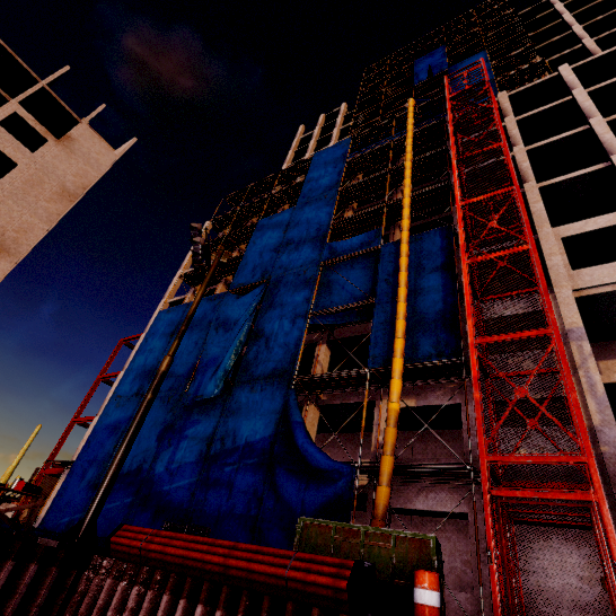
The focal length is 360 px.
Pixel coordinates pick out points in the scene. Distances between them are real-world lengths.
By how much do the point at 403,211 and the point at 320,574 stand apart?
18074 millimetres

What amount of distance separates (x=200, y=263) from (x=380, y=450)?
1155 centimetres

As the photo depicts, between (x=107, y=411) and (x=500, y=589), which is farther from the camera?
(x=107, y=411)

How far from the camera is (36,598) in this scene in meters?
8.36

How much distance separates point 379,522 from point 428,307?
901 centimetres

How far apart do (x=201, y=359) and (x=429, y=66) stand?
144 feet

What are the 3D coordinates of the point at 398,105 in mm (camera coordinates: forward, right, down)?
(43688, 11297, -24927)

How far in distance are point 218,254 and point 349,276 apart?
796 centimetres

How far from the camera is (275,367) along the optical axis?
18961 millimetres

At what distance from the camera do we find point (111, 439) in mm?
23122

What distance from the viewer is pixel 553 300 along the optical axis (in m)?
14.9

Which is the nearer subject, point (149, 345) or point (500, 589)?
point (500, 589)

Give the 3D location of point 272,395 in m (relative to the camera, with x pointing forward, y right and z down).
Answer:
(17.88, -1.68, 4.29)

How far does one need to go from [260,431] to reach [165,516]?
5713 mm

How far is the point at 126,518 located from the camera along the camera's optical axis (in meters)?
18.2

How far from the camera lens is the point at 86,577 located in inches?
353

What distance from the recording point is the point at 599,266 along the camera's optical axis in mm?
14666

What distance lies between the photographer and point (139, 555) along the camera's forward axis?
8730 millimetres

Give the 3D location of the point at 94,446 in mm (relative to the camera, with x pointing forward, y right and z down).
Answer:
(23673, -13392, 8717)

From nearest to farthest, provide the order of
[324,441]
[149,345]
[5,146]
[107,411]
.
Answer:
[324,441], [107,411], [149,345], [5,146]

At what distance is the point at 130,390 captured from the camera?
2547 centimetres

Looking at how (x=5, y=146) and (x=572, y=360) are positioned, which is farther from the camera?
(x=5, y=146)

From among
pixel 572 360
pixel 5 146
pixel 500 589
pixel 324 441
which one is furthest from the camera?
pixel 5 146
